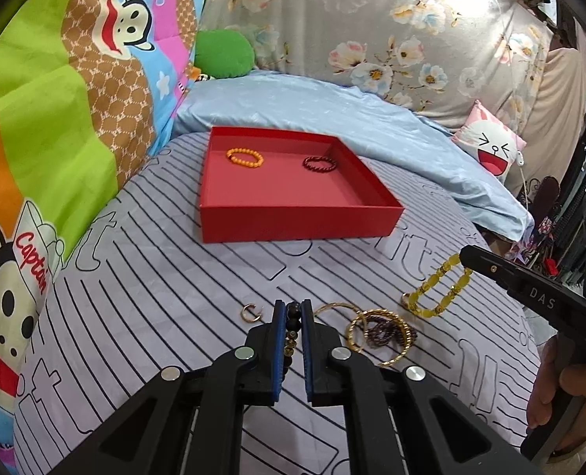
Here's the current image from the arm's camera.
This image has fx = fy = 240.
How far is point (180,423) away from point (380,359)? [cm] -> About 18.9 cm
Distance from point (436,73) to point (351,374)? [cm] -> About 144.9 cm
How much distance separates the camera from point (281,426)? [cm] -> About 13.6 cm
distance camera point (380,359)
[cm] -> About 19.0 cm
